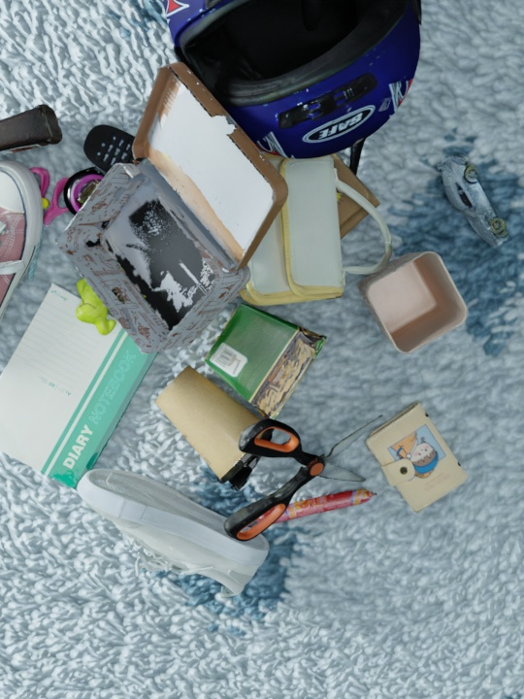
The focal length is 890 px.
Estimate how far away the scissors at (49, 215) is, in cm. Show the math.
Edge pixels: (35, 166), (29, 280)
True span parallel to the image plane ≈ 13.2 cm
Span in pixels = √((35 - 29)² + (280 - 166)²) = 114 px
Distance = focal length × true span / span in pixels = 890 × 13.2 / 114 = 103.1 cm
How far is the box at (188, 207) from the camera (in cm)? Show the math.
Edge pixels: (234, 121), (116, 319)
True span parallel to the image plane ≈ 23.6 cm
Span in pixels = √((234 - 116)² + (319 - 121)²) = 230 px
Distance = focal length × true span / span in pixels = 890 × 23.6 / 230 = 91.3 cm
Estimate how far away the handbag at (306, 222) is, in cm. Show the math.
Edge pixels: (254, 252), (391, 252)
True span parallel to the image plane ≈ 15.2 cm
Span in pixels = 391 - 254 = 137 px
Distance = focal length × true span / span in pixels = 890 × 15.2 / 137 = 98.7 cm
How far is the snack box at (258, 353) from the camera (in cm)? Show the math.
Edge pixels: (318, 334), (264, 416)
True span parallel to the image plane ≈ 11.3 cm
Span in pixels = √((318 - 264)² + (416 - 334)²) = 98 px
Distance = focal length × true span / span in pixels = 890 × 11.3 / 98 = 102.6 cm
